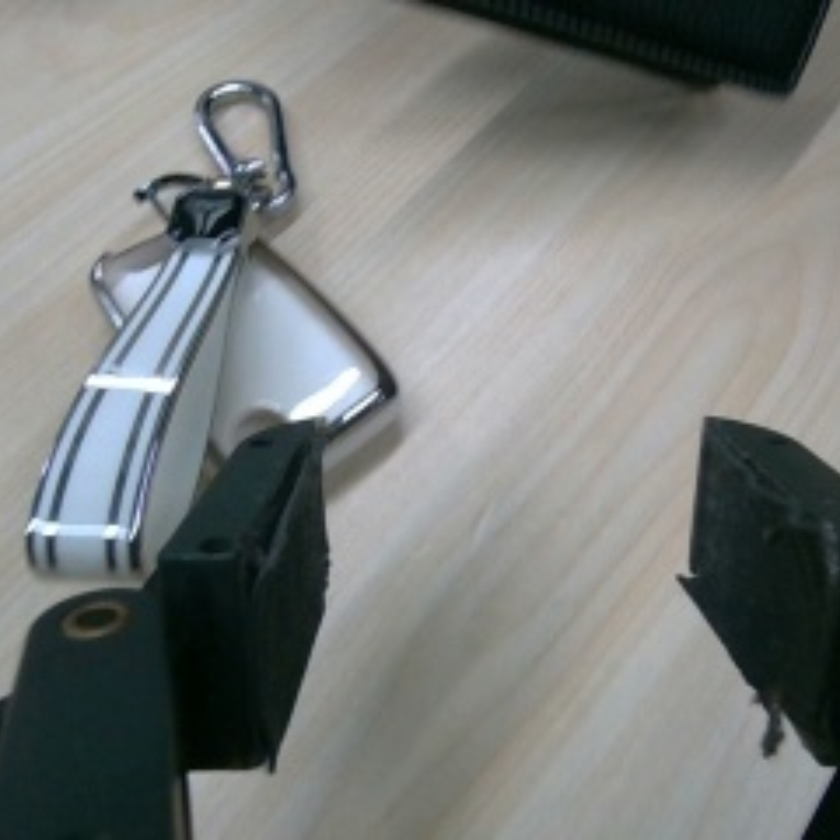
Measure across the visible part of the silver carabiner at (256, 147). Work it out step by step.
Real size ≈ 1.8 cm
Edges: (213, 155), (285, 142)
Apparent size = √((285 - 213)² + (155 - 142)²) = 73 px
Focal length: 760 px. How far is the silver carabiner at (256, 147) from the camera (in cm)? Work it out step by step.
Depth = focal length × real size / apparent size = 760 × 1.8 / 73 = 18.7 cm
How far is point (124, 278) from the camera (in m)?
0.162
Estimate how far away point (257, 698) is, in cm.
7.0
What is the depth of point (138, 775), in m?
0.050
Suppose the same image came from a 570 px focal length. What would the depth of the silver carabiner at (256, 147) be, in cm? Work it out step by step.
Depth = focal length × real size / apparent size = 570 × 1.8 / 73 = 14.1 cm
